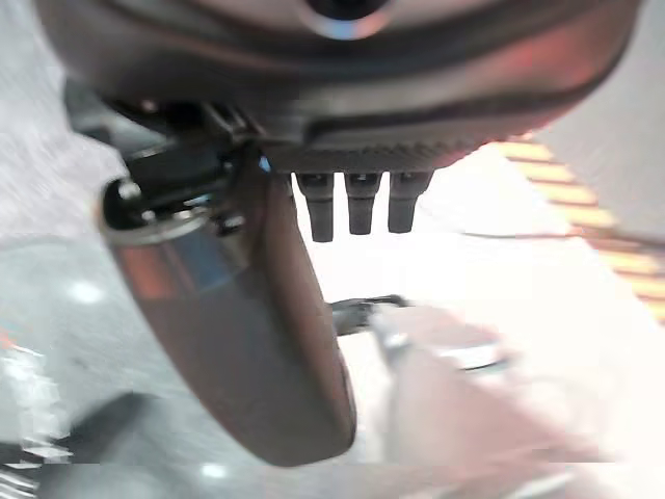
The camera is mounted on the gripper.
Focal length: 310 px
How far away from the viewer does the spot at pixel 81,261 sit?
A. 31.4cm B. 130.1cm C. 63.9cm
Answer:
C
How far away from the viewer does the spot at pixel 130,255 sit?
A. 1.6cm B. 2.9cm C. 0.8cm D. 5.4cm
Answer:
D
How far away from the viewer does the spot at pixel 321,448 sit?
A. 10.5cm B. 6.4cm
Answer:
A
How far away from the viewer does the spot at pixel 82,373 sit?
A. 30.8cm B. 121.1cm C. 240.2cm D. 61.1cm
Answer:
D
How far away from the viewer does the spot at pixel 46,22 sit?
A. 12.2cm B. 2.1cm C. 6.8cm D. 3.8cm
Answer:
D
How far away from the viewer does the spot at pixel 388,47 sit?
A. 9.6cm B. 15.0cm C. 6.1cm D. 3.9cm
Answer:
D
